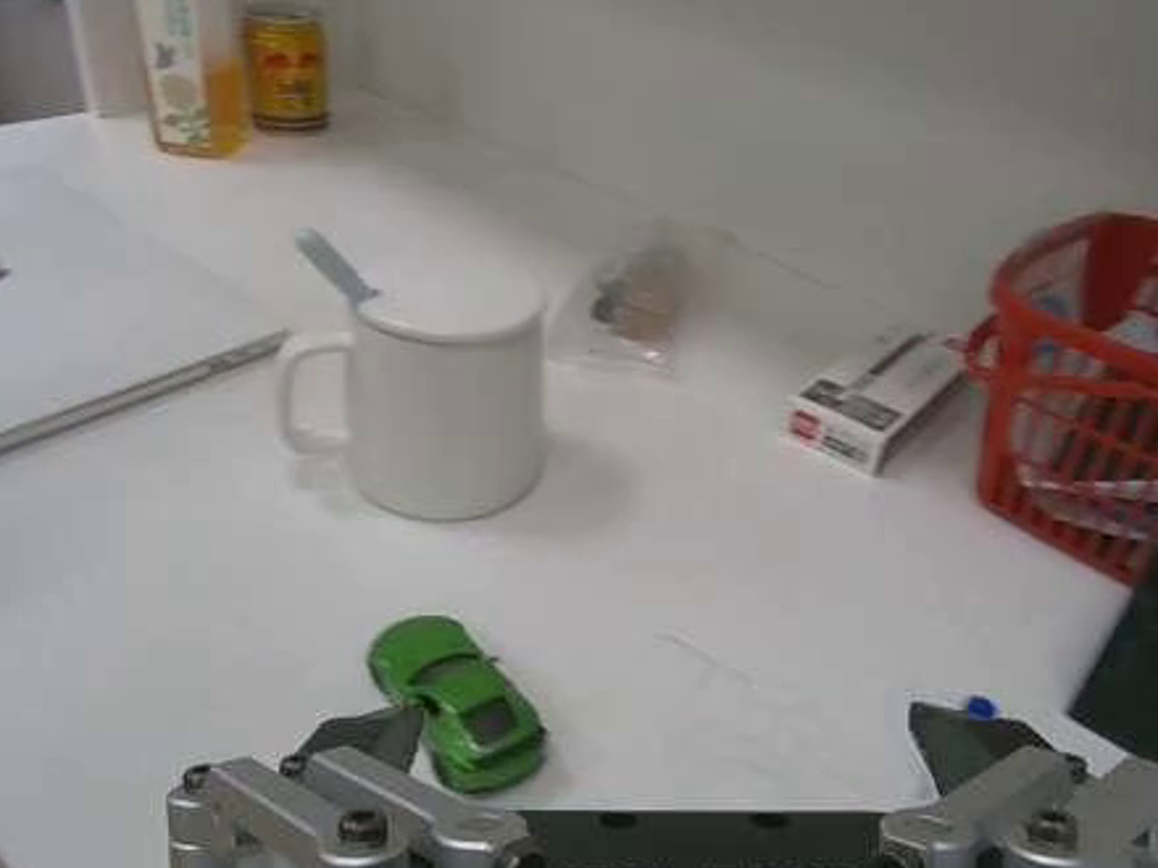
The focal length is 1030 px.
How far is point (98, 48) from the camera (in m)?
0.81
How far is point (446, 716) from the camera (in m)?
0.35
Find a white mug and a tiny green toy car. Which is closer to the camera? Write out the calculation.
White mug: at (440, 437), depth: about 44.2 cm
Tiny green toy car: at (482, 735), depth: about 34.4 cm
Comparison: 34.4 < 44.2
Closer to the camera: tiny green toy car
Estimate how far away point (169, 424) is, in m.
0.51
